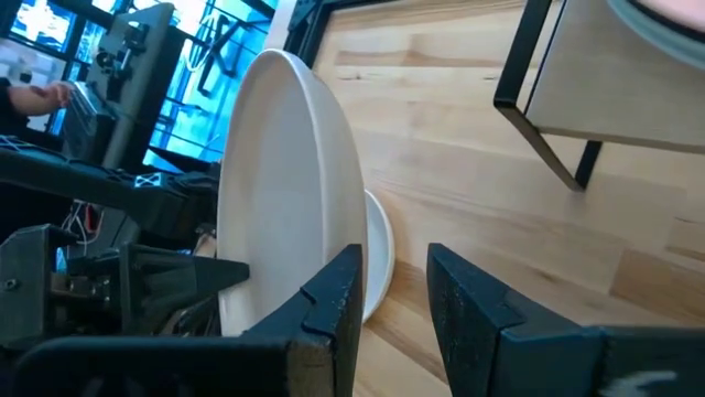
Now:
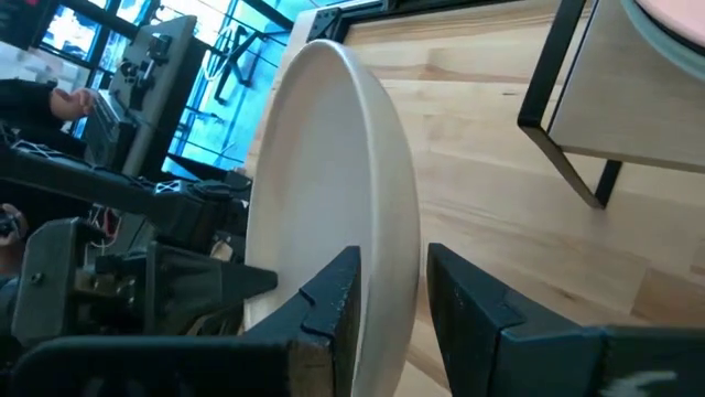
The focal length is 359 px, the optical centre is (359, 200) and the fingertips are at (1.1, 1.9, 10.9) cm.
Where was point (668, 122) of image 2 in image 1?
[644, 100]
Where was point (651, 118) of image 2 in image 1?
[627, 96]
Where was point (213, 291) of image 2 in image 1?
[187, 286]
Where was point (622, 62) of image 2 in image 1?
[598, 42]
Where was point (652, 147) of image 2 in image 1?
[628, 124]
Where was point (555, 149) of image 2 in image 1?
[533, 130]
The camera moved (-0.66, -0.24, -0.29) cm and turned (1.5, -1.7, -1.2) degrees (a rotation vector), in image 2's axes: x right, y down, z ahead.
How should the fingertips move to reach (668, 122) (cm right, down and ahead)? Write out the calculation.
In image 1: (644, 100)
Lens distortion: small
Corrected for the turn = (644, 100) rotated by (-1.5, 1.7, 1.2) degrees = (662, 114)
Disparity in y = 114 - 122 = -8 px, too small to triangulate
Depth ≈ 15.4 cm
Right of the camera ≈ 13.4 cm
Down from the camera ≈ -3.4 cm
Offset = (right, down, depth) - fingertips = (13.4, -3.4, 15.4) - (1.1, 1.9, 10.9) = (12.3, -5.3, 4.5) cm
Between the fingers? no
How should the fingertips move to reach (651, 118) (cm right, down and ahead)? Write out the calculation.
In image 1: (627, 96)
Lens distortion: small
Corrected for the turn = (627, 96) rotated by (-1.5, 1.7, 1.2) degrees = (644, 110)
Disparity in y = 110 - 118 = -8 px, too small to triangulate
Depth ≈ 15.8 cm
Right of the camera = (x - centre x) · depth / focal length = (651 - 359) · 15.8 / 359 = 12.9 cm
Down from the camera = (y - centre y) · depth / focal length = (118 - 200) · 15.8 / 359 = -3.6 cm
Offset = (right, down, depth) - fingertips = (12.9, -3.6, 15.8) - (1.1, 1.9, 10.9) = (11.8, -5.5, 4.9) cm
Between the fingers? no
